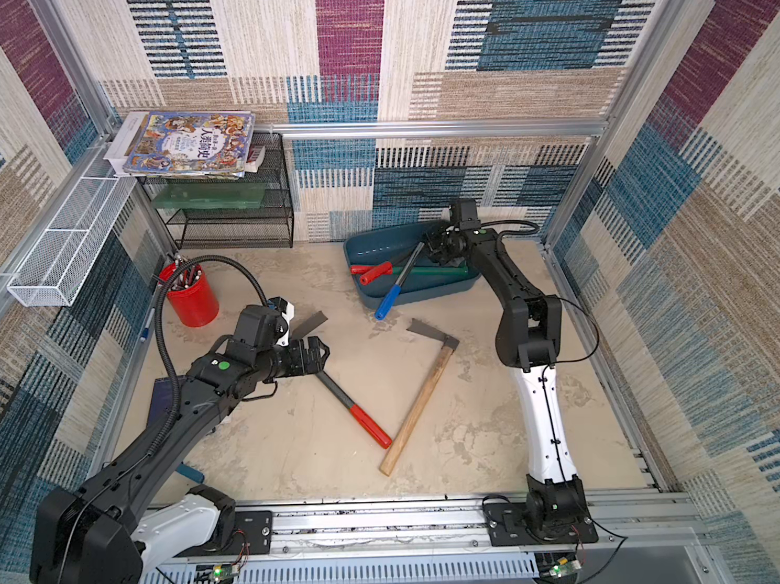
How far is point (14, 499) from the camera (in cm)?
67.8
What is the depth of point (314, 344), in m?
0.725
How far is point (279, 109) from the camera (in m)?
0.934
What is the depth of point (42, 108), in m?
0.760
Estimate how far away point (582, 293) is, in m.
1.121
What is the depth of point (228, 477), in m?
0.817
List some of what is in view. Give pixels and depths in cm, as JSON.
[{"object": "green tray on shelf", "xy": [197, 195], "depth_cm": 101.8}, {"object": "red pen cup", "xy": [191, 295], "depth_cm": 94.7}, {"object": "colourful picture book", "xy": [210, 145], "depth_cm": 81.2}, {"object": "black wire shelf rack", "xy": [270, 226], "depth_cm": 122.3}, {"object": "white wire mesh basket", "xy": [72, 243], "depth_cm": 76.4}]
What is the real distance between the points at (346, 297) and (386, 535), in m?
0.566
